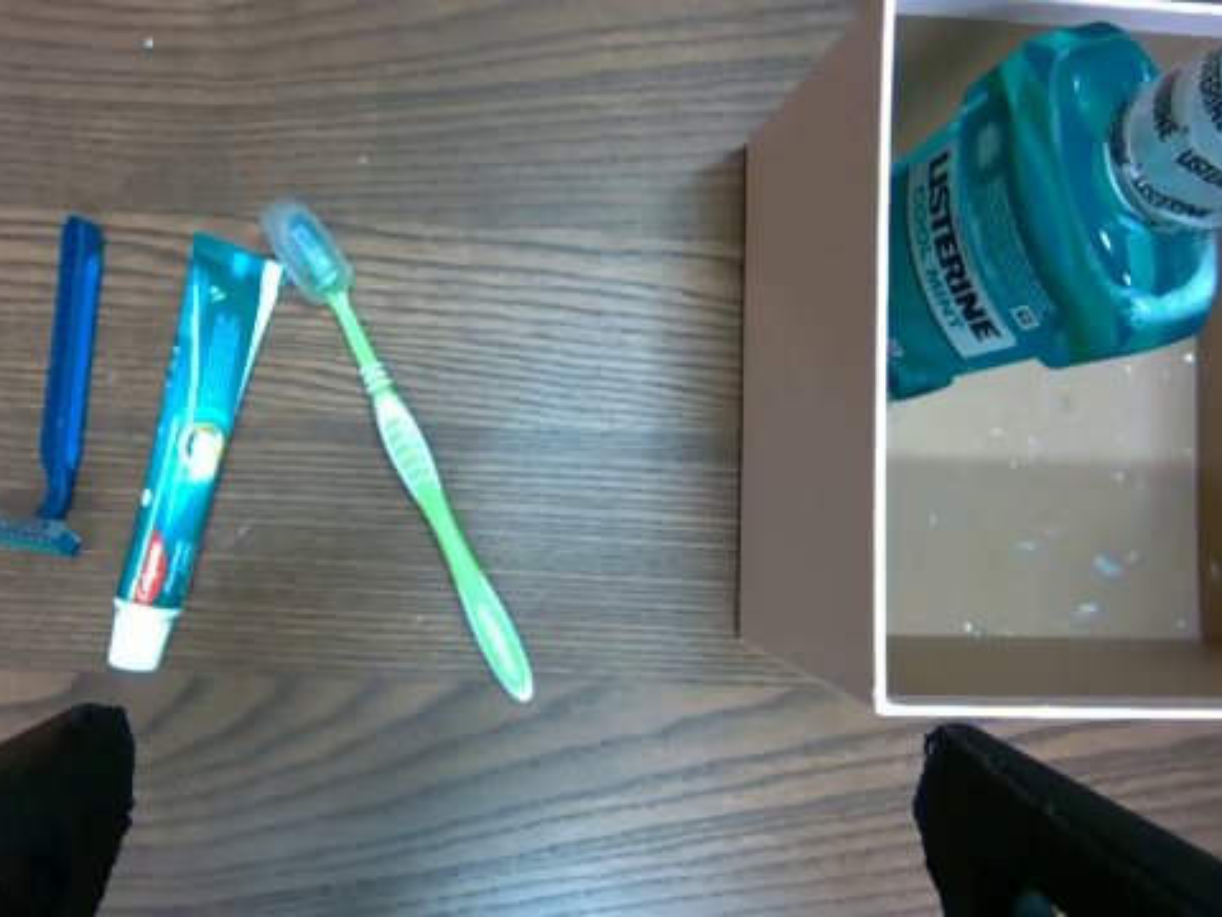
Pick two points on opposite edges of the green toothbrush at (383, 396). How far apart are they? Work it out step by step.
Real size: about 18.7 cm
Endpoints: (283, 201), (534, 688)
Apparent size = sqrt((534 - 283)^2 + (688 - 201)^2) = 548 px
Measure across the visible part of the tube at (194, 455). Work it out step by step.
Real size: about 14.3 cm
Endpoints: (147, 671), (239, 251)
Apparent size = sqrt((239 - 147)^2 + (671 - 251)^2) = 430 px
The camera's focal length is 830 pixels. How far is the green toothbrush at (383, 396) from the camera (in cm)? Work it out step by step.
Distance from the camera = focal length * real size / apparent size = 830 * 18.7 / 548 = 28.3 cm
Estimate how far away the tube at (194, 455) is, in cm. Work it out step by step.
Distance from the camera = focal length * real size / apparent size = 830 * 14.3 / 430 = 27.6 cm
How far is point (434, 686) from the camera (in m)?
0.292
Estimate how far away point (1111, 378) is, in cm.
31.5
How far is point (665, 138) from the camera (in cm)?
30.7
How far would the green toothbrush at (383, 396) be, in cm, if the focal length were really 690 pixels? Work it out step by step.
Distance from the camera = focal length * real size / apparent size = 690 * 18.7 / 548 = 23.5 cm
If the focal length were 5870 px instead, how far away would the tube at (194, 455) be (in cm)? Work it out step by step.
Distance from the camera = focal length * real size / apparent size = 5870 * 14.3 / 430 = 195.2 cm
